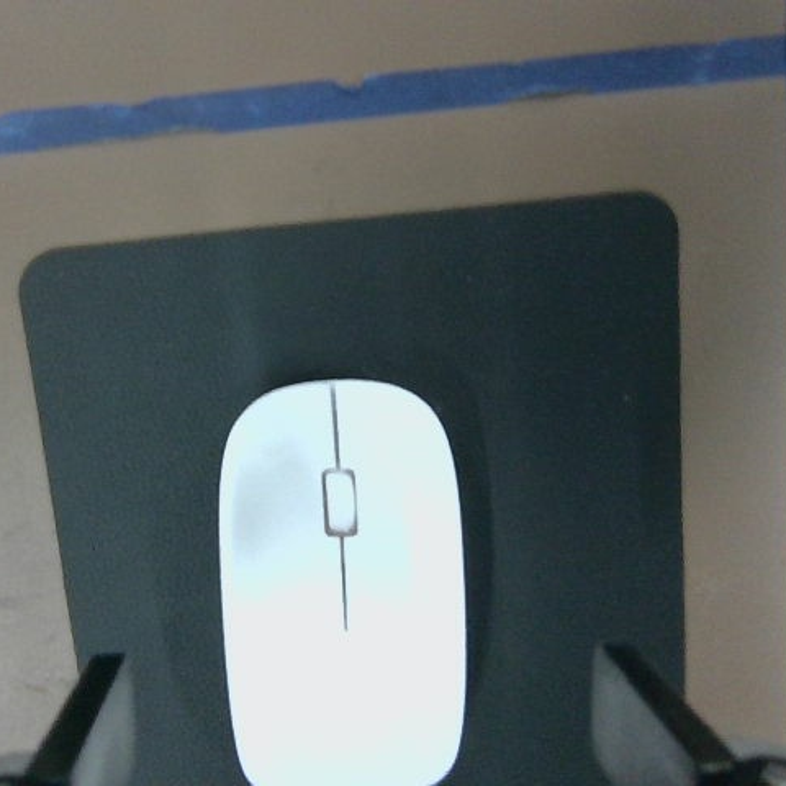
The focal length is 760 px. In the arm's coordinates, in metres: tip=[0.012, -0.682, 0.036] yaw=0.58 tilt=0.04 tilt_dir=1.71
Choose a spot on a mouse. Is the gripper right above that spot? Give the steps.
Mouse: pixel (341, 573)
Where the gripper would land: (347, 618)
Error right in the picture ≈ -0.001 m
Error up in the picture ≈ 0.011 m
Picture right, in the arm's axes = (cos(yaw), sin(yaw)) = (cos(0.58), sin(0.58)) = (0.836, 0.548)
Picture up, in the arm's axes = (-sin(yaw), cos(yaw)) = (-0.548, 0.836)
Move = error right · picture right + error up · picture up = -0.001 · (0.836, 0.548) + 0.011 · (-0.548, 0.836) = (-0.007, 0.009) m
Target = tip + move = (0.012, -0.682) + (-0.007, 0.009) = (0.005, -0.673) m
Distance to move = √((-0.007)² + 0.009²) = 0.011 m
Lined up (within 0.02 m)? 0.011 < 0.02, so yes
